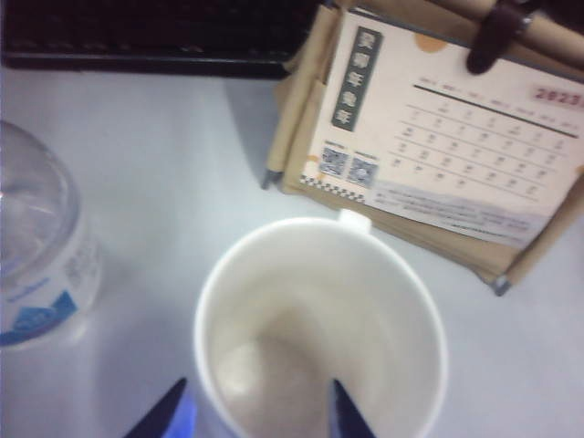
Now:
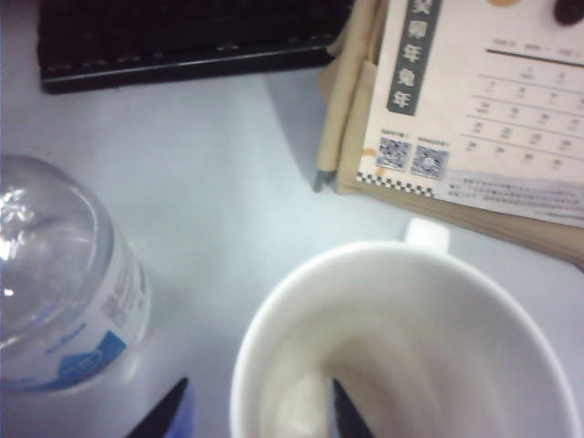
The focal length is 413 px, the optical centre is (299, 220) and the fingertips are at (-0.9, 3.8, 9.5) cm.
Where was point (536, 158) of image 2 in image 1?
[445, 177]
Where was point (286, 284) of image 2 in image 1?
[236, 249]
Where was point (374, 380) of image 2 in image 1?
[302, 350]
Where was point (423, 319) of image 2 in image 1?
[346, 289]
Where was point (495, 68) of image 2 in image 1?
[420, 101]
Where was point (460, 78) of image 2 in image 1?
[392, 105]
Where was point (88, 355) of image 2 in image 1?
[43, 310]
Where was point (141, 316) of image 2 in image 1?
[93, 283]
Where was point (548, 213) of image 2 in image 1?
[453, 223]
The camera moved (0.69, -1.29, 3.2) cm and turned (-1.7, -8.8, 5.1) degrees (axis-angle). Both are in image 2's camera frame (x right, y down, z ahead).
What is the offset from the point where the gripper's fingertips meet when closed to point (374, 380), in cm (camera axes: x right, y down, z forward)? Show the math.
Match in image 1: (302, 350)
Lens distortion: small
With the camera's turn undone = (302, 350) rotated by (1.7, 8.8, -5.1) degrees = (377, 335)
Parallax in y = 335 - 380 = -45 px
Pixels from centre = 335 - 220 = 115 px
Depth = (focal length × move down - pixels from centre × move ahead) / parallax = (413 × (-1.29) - 115 × 3.2) / (-45) = (-532.77 - 368) / (-45) = -900.77 / (-45) = 20.0 cm
Right of the camera = (x - centre x) × depth / focal length = (374 - 299) × 20.0 / 413 = 3.6 cm
Down from the camera = (y - centre y) × depth / focal length = (380 - 220) × 20.0 / 413 = 7.7 cm
From the fingertips = (right, down, depth) - fingertips = (3.6, 7.7, 20.0) - (-0.9, 3.8, 9.5) = (4.5, 3.9, 10.5) cm
Would the fingertips close on that exact spot? no
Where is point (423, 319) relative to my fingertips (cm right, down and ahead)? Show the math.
Match in image 1: (346, 289)
Lens distortion: small
With the camera's turn undone = (346, 289) rotated by (1.7, 8.8, -5.1) degrees = (417, 271)
Parallax in y = 271 - 319 = -48 px
Pixels from centre = 271 - 220 = 51 px
Depth = (focal length × move down - pixels from centre × move ahead) / parallax = (413 × (-1.29) - 51 × 3.2) / (-48) = (-532.77 - 163.2) / (-48) = -695.97 / (-48) = 14.5 cm
Right of the camera = (x - centre x) × depth / focal length = (423 - 299) × 14.5 / 413 = 4.4 cm
Down from the camera = (y - centre y) × depth / focal length = (319 - 220) × 14.5 / 413 = 3.5 cm
From the fingertips = (right, down, depth) - fingertips = (4.4, 3.5, 14.5) - (-0.9, 3.8, 9.5) = (5.3, -0.3, 5.0) cm
Would the fingertips close on that exact spot? no
